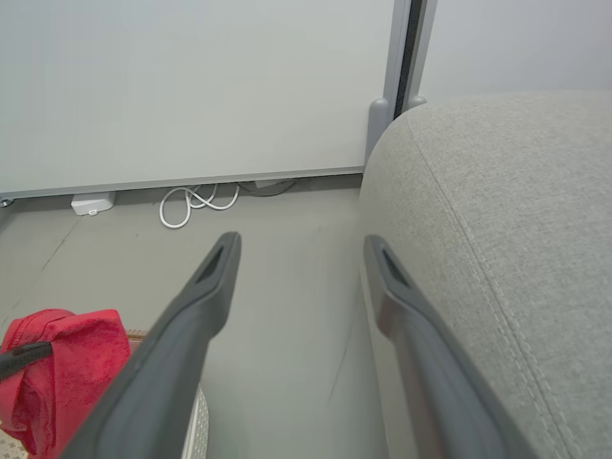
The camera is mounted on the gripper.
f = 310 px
Less than 1 meter between the lens and pixel [405, 41]? Answer yes or no.
Yes.

Where along the depth axis is pixel [468, 32], counting from the camera?
0.548 meters.

What is the distance between the camera and pixel [192, 197]?
0.806 meters.

What's the depth of pixel [480, 169] in this frame?
0.253 meters.

Pixel [46, 152] — depth?
0.666 meters.

